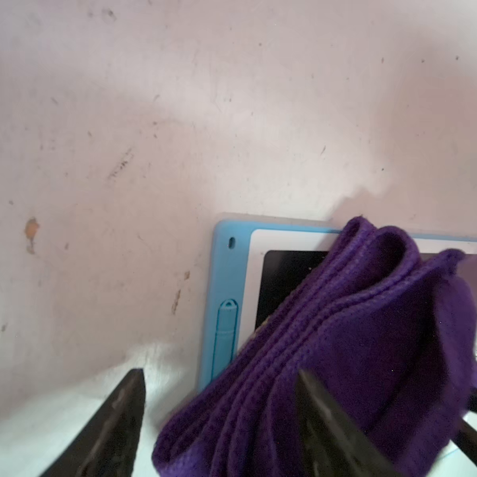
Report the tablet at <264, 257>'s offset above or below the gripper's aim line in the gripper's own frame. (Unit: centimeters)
Up 2.3 centimetres.

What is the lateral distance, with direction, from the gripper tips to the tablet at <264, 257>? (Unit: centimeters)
Right 2.3 centimetres.

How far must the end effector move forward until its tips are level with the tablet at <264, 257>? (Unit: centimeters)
4.4 centimetres.

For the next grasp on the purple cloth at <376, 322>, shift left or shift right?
Right.

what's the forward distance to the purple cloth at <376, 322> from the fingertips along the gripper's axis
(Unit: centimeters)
3.5 centimetres.

